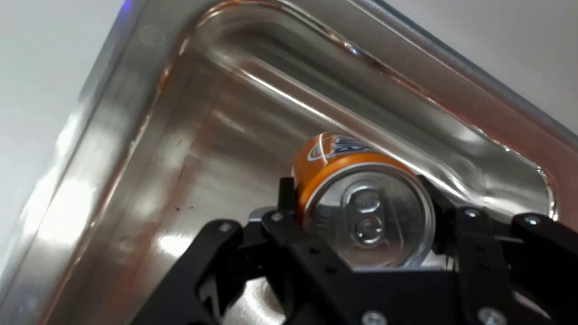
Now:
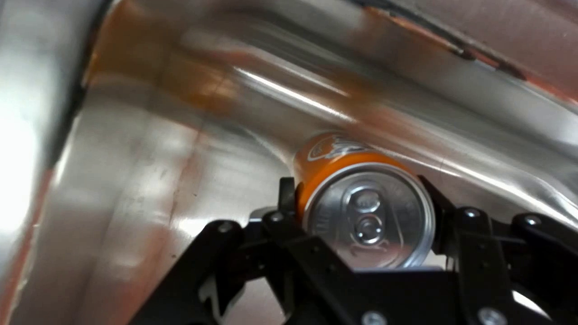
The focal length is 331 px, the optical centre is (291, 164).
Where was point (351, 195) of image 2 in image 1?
moved
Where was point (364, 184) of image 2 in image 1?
moved
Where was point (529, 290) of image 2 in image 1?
on the gripper
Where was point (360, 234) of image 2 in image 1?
moved
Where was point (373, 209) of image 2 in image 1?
moved
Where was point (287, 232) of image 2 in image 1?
on the gripper
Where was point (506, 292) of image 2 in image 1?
on the gripper
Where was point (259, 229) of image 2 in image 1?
on the gripper
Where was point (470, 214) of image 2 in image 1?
on the gripper
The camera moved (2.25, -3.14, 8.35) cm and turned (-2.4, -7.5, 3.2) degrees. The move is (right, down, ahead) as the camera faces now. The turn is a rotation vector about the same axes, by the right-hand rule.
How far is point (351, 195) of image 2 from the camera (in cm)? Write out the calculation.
Same point in image 1: it moved, so can't triangulate
Depth by eye: about 13.6 cm
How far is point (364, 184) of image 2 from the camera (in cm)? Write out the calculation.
Same point in image 1: it moved, so can't triangulate
Depth by eye: about 13.5 cm
